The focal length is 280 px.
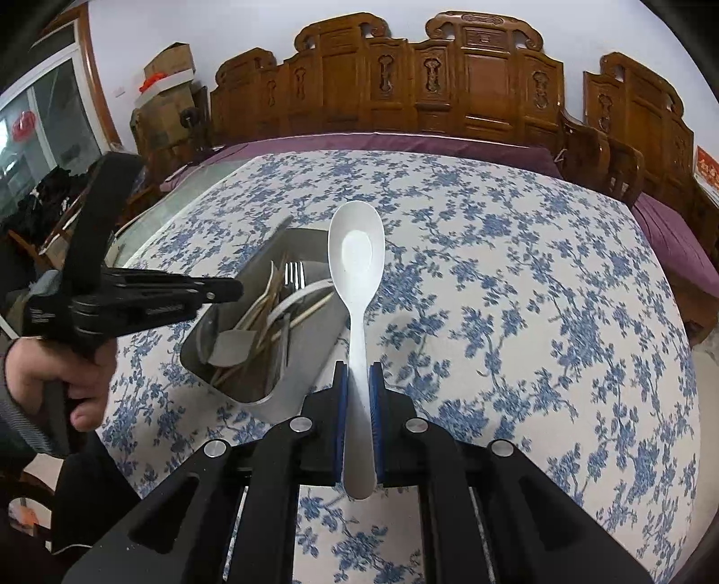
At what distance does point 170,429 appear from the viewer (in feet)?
0.740

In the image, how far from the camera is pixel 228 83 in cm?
124.8

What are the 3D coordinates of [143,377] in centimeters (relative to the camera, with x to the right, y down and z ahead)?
(-28.2, 9.7, 27.3)

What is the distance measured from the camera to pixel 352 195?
1.561ft

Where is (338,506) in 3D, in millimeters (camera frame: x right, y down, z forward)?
(-15, 159, 174)

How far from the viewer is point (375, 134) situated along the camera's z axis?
108.9 cm

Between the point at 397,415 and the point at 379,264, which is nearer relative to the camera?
the point at 397,415

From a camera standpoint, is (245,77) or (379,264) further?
(245,77)

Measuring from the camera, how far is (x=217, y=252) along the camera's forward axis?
42.4 centimetres

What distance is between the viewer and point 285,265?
340 mm

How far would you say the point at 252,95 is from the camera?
1260 millimetres

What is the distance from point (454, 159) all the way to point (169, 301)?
2.058 feet

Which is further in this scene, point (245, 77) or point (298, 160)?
point (245, 77)

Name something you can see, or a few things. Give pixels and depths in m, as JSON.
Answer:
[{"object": "fork", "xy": [293, 273], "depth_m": 0.327}, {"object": "white spoon", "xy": [357, 268], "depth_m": 0.143}]

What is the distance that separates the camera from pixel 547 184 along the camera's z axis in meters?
0.452

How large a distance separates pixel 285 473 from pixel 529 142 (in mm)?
1320

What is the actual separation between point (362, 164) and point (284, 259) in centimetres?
35.7

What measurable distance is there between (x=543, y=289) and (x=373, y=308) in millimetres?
211
